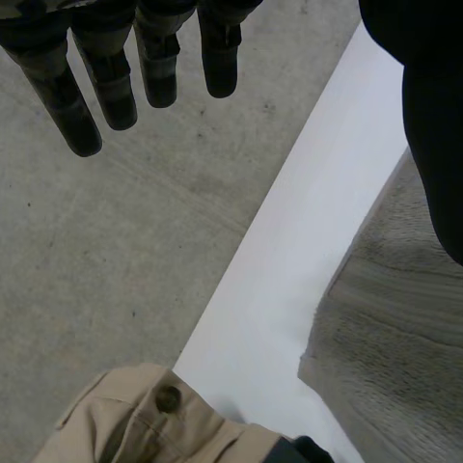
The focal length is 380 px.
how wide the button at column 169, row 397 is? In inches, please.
0.7 in.
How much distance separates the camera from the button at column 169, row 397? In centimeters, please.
26.8 cm.
